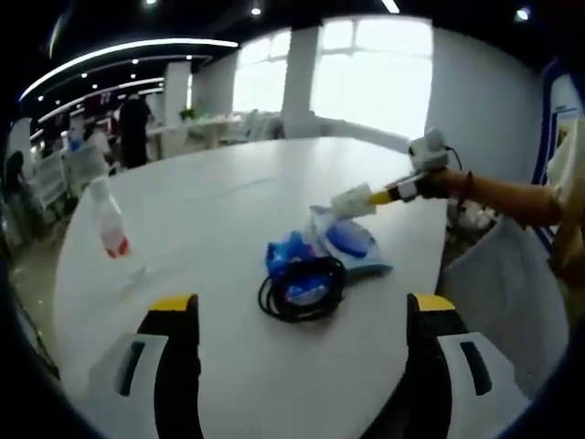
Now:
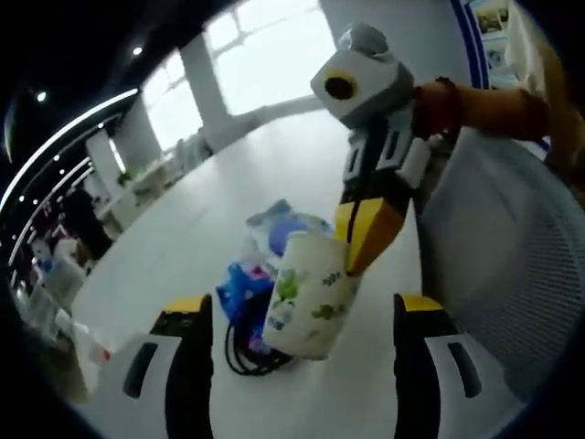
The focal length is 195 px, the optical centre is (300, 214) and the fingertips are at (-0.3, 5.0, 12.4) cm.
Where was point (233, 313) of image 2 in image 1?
[275, 269]
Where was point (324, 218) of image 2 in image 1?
[373, 235]
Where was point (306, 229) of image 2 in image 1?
[358, 237]
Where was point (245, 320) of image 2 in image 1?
[284, 279]
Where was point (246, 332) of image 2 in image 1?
[283, 286]
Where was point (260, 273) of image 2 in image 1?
[311, 249]
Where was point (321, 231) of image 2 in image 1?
[368, 244]
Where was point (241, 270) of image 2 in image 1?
[300, 238]
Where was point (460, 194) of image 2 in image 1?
[478, 260]
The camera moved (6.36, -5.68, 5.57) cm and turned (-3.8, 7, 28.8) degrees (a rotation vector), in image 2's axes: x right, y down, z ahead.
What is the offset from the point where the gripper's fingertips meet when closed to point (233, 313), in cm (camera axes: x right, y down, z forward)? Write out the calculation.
Match in image 1: (275, 269)
Lens distortion: too large to triangulate
Depth ≈ 24.0 cm
Right of the camera ≈ -9.5 cm
Down from the camera ≈ 14.0 cm
Offset = (right, down, depth) − fingertips = (-9.5, 14.0, 24.0) − (-0.3, 5.0, 12.4) = (-9.2, 9.0, 11.6) cm
Between the fingers? no
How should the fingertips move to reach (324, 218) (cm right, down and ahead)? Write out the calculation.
Match in image 1: (373, 235)
Lens distortion: small
With the camera's turn undone = (373, 235) rotated by (3.8, -7, -28.8) degrees = (346, 191)
Parallax in y = 191 − 218 = -27 px
Pixels from centre = 191 − 214 = -23 px
Depth = (focal length × move down − pixels from centre × move ahead) / parallax = (195 × (-5.68) − (-23) × 5.57) / (-27) = (-1107.6 − (-128.11)) / (-27) = -979.49 / (-27) = 36.3 cm
Right of the camera ≈ 4.4 cm
Down from the camera ≈ 0.6 cm
Offset = (right, down, depth) − fingertips = (4.4, 0.6, 36.3) − (-0.3, 5.0, 12.4) = (4.7, -4.4, 23.9) cm
Between the fingers? no
